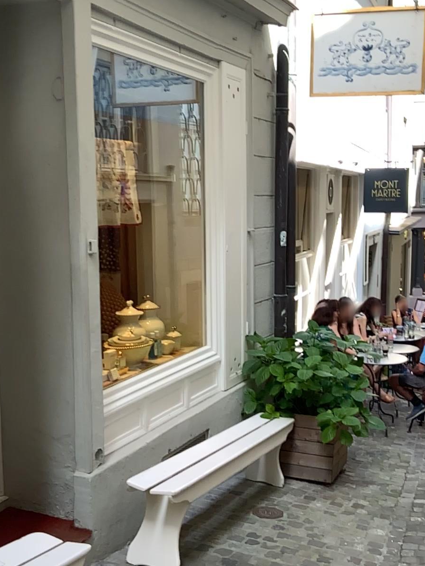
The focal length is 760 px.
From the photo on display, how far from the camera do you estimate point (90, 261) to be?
379 centimetres

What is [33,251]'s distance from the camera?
12.6 feet

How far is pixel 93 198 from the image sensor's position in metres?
4.53

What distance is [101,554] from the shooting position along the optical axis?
384 centimetres

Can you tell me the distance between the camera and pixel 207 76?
5021 mm

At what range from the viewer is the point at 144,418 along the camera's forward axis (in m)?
4.38

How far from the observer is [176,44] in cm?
455

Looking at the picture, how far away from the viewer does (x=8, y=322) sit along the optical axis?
395 cm

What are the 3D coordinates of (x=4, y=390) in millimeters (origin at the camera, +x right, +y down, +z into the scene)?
(-1073, 557, 4000)

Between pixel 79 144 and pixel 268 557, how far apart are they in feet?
7.68

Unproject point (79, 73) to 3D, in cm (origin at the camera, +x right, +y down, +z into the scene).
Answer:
(-62, -98, 364)

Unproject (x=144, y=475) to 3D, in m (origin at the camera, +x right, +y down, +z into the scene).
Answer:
(-0.34, 0.97, 3.84)

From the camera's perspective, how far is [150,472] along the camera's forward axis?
3.88m
